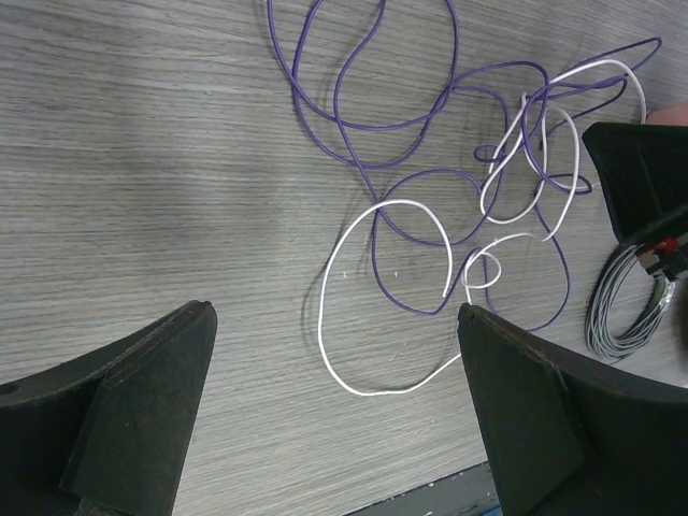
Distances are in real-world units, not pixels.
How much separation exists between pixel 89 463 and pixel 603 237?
0.37 m

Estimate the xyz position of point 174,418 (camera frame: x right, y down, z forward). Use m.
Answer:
(-0.046, 0.043, 0.113)

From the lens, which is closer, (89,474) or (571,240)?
(89,474)

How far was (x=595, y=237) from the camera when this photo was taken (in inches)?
13.21

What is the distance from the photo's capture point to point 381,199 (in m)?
0.23

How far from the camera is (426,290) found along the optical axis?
0.26 metres

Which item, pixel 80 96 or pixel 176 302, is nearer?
pixel 80 96

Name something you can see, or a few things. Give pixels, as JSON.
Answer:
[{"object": "cables", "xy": [463, 184]}]

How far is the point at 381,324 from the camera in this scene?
25.4 centimetres

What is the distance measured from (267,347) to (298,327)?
19 mm

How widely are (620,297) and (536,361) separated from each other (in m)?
0.36

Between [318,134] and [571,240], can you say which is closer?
[318,134]

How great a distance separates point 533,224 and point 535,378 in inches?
9.06

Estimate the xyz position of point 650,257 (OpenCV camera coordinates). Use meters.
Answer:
(0.148, -0.001, 0.203)

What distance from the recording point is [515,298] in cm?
30.8

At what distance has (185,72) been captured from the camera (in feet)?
0.55

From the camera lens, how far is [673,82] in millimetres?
327

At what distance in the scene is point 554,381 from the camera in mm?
83
